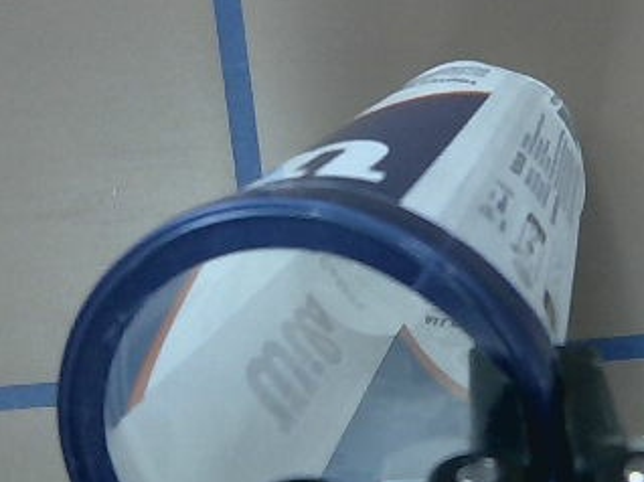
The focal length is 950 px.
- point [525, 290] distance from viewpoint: 15 centimeters
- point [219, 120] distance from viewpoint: 35 centimeters
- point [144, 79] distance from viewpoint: 35 centimeters
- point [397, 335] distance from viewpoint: 23 centimeters
